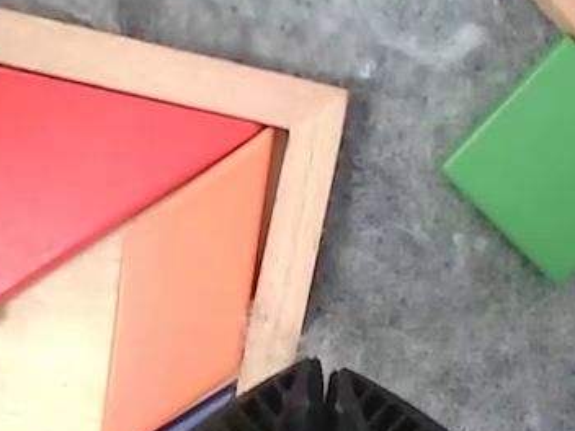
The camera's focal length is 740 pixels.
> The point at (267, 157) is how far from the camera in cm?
14.6
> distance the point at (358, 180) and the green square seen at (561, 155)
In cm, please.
4.1
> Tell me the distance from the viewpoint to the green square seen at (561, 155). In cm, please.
14.5
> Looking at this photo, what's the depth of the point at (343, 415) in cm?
11.6
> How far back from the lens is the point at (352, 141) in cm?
15.4
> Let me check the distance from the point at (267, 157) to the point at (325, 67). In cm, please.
2.3
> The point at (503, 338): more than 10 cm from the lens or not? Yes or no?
Yes
